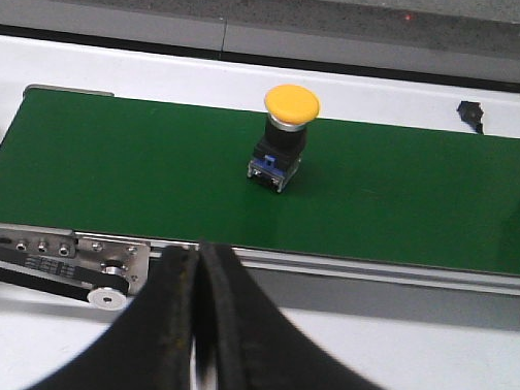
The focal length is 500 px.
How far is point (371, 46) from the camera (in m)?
0.597
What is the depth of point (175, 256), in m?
0.110
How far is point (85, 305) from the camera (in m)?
0.380
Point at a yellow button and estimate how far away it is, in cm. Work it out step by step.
Location: (293, 104)
Edge pixels: (265, 104), (319, 104)
Span in the image = 319 - 265 = 54 px
Actual span ≈ 3.6 cm
Depth = focal length × actual span / span in the image = 500 × 3.6 / 54 = 33.3 cm
